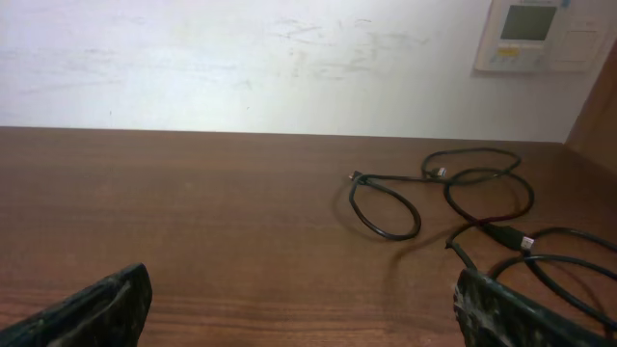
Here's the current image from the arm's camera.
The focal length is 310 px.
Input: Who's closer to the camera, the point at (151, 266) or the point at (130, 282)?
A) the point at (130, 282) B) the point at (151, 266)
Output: A
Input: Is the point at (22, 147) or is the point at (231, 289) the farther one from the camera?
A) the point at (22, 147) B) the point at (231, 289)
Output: A
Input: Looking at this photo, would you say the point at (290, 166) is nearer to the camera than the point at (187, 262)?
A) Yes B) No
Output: B
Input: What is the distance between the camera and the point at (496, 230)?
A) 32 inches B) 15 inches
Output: B
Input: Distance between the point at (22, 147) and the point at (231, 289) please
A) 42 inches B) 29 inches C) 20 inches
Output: C
